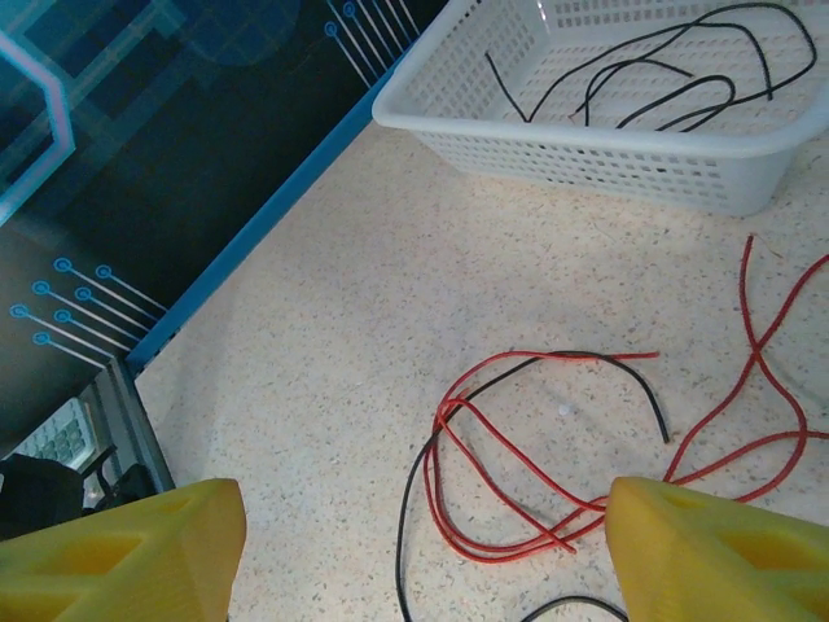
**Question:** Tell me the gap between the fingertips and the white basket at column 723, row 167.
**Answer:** 11.3 inches

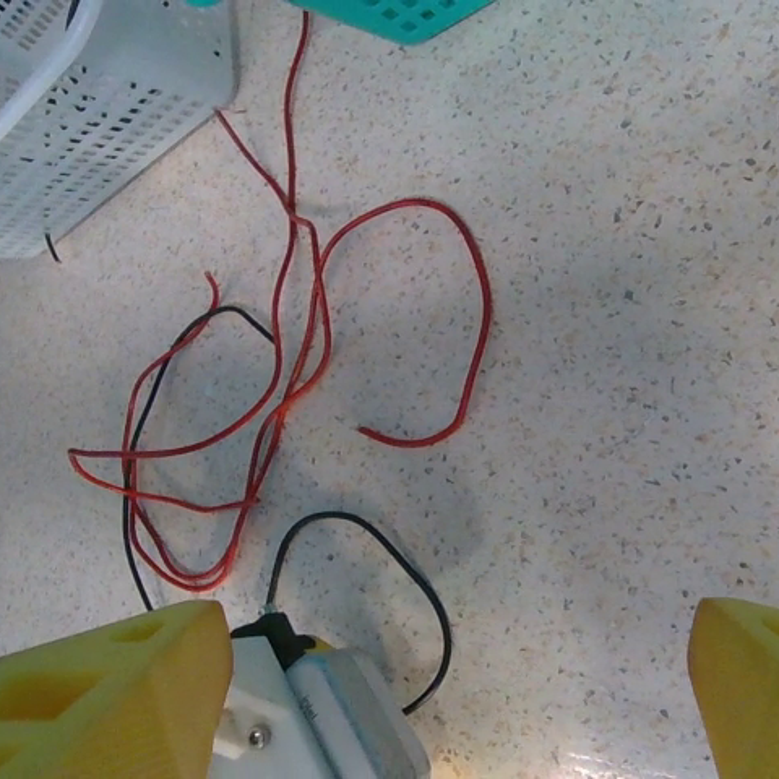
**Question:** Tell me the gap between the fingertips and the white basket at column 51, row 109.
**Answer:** 14.8 inches

